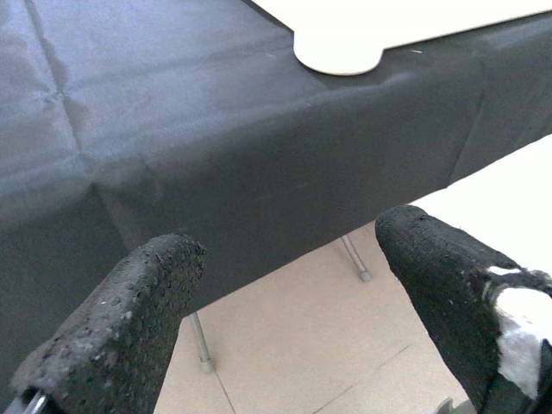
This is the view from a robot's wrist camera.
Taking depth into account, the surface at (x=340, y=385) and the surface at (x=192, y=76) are 742 millimeters apart.
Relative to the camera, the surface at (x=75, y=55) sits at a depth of 213 millimeters.
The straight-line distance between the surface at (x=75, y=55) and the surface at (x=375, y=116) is 185 millimeters.
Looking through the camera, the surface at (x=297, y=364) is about 781 millimeters away.
